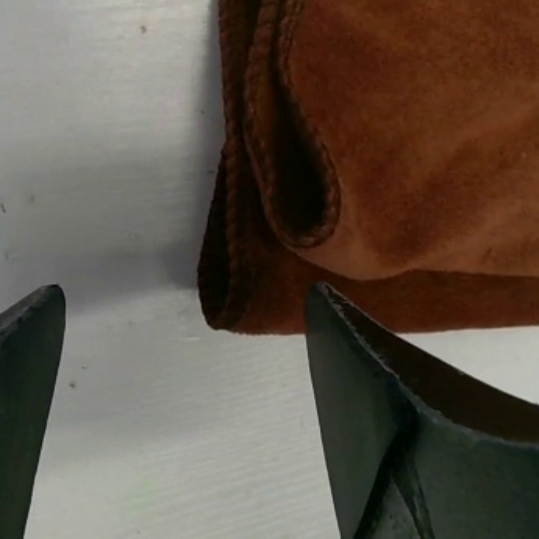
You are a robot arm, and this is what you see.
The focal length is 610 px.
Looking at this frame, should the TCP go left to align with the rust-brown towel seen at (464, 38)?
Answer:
nope
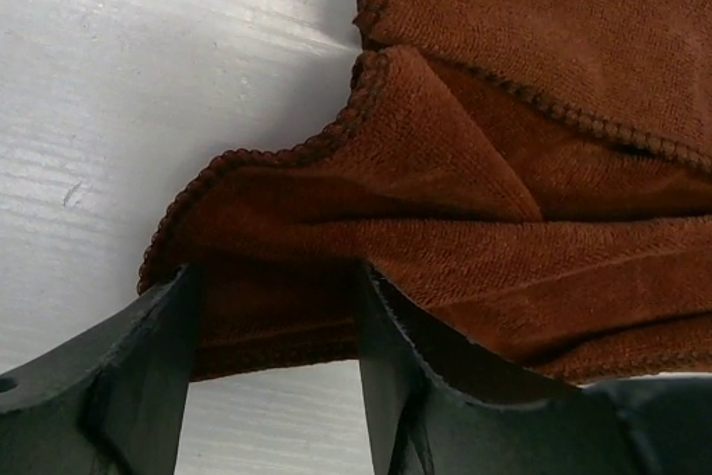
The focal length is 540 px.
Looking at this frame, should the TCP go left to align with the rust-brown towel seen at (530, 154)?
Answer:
nope
